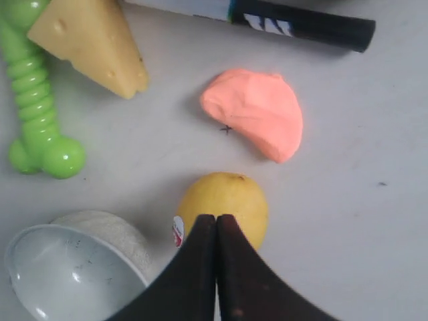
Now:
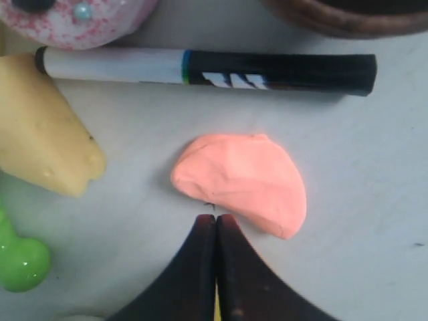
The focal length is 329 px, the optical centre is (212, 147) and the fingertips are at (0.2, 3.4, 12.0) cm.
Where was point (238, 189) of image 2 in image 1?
[251, 115]
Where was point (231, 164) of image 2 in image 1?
[249, 94]
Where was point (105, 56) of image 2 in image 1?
out of view
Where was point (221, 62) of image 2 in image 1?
[260, 8]
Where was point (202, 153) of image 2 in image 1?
[229, 83]
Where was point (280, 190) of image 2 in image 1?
[283, 121]
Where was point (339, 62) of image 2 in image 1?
[348, 21]
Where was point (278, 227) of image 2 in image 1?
[276, 151]
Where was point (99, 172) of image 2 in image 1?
[144, 87]
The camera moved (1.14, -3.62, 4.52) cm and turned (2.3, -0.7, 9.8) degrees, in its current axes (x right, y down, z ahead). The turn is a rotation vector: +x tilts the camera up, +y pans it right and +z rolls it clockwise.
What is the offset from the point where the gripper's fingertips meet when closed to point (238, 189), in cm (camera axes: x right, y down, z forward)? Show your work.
In image 1: (251, 115)
Lens distortion: small
Corrected for the turn = (251, 115) rotated by (-2.3, 0.7, -9.8) degrees = (250, 122)
Shift in y = 122 - 189 = -67 px
Pixels from centre = 122 - 147 = -25 px
Depth = (focal length × move down - pixels from centre × move ahead) / shift = (329 × (-3.62) - (-25) × 4.52) / (-67) = (-1190.98 - (-113)) / (-67) = -1077.98 / (-67) = 16.1 cm
Right of the camera = (x - centre x) × depth / focal length = (238 - 212) × 16.1 / 329 = 1.3 cm
Down from the camera = (y - centre y) × depth / focal length = (189 - 147) × 16.1 / 329 = 2.1 cm
From the fingertips = (right, down, depth) - fingertips = (1.3, 2.1, 16.1) - (0.2, 3.4, 12.0) = (1.1, -1.3, 4.1) cm
Between the fingers? no
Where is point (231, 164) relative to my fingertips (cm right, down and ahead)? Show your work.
In image 1: (249, 94)
Lens distortion: small
Corrected for the turn = (249, 94) rotated by (-2.3, 0.7, -9.8) degrees = (244, 102)
Shift in y = 102 - 164 = -62 px
Pixels from centre = 102 - 147 = -45 px
Depth = (focal length × move down - pixels from centre × move ahead) / shift = (329 × (-3.62) - (-45) × 4.52) / (-62) = (-1190.98 - (-203.4)) / (-62) = -987.58 / (-62) = 15.9 cm
Right of the camera = (x - centre x) × depth / focal length = (231 - 212) × 15.9 / 329 = 0.9 cm
Down from the camera = (y - centre y) × depth / focal length = (164 - 147) × 15.9 / 329 = 0.8 cm
From the fingertips = (right, down, depth) - fingertips = (0.9, 0.8, 15.9) - (0.2, 3.4, 12.0) = (0.7, -2.6, 3.9) cm
Between the fingers? no
